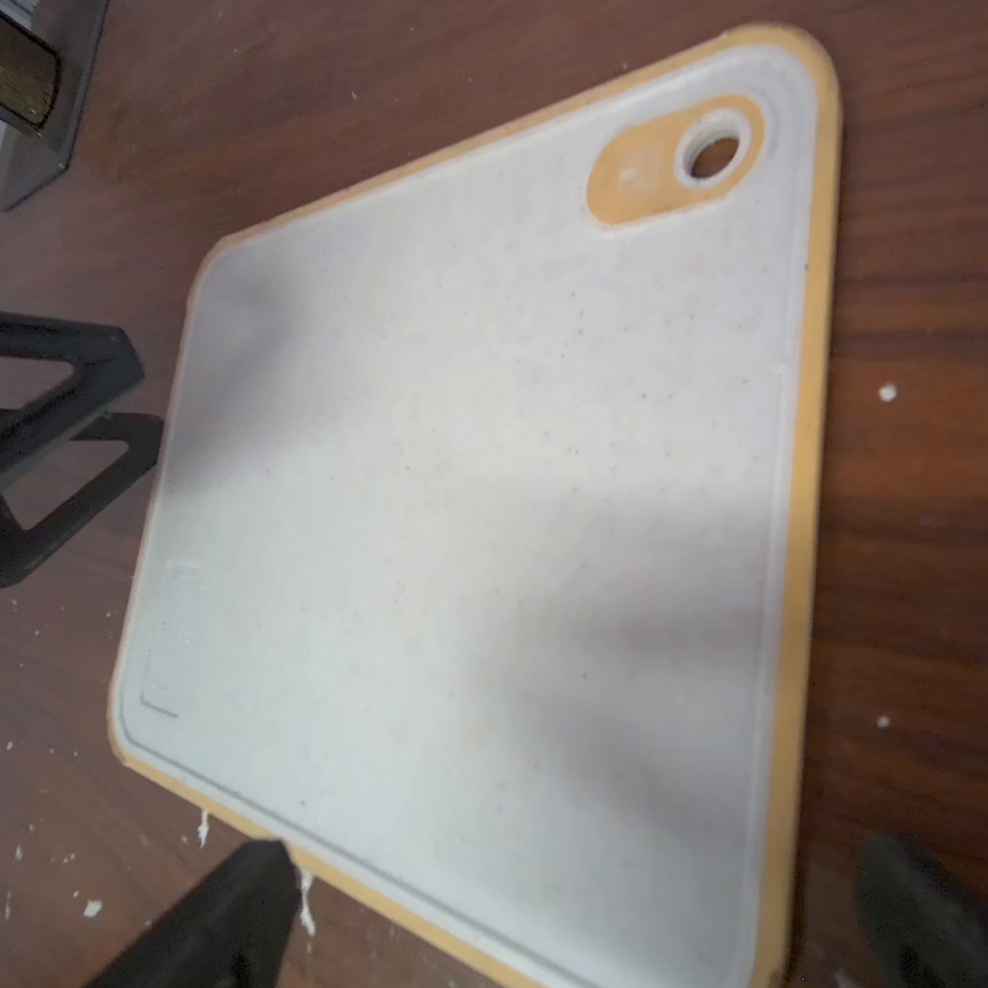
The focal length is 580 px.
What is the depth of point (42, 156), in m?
0.431
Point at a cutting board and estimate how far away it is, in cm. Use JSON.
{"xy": [465, 653], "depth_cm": 14.6}
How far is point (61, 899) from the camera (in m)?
0.239
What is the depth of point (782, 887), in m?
0.101
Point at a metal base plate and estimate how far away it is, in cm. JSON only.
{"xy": [44, 163], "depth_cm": 42.5}
